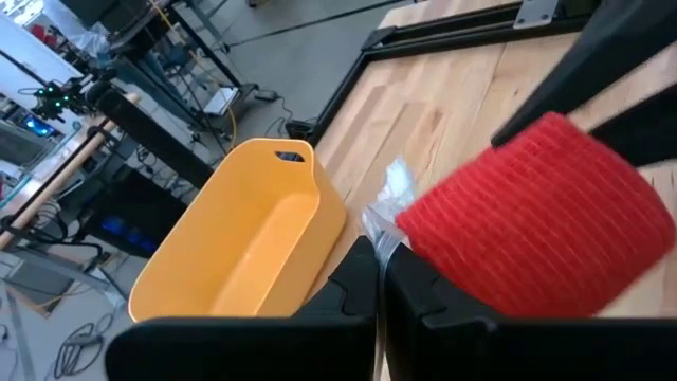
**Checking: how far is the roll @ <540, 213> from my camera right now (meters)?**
0.080 meters

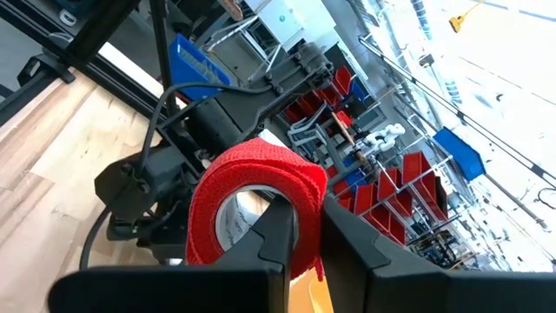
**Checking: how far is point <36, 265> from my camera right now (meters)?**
0.304 meters

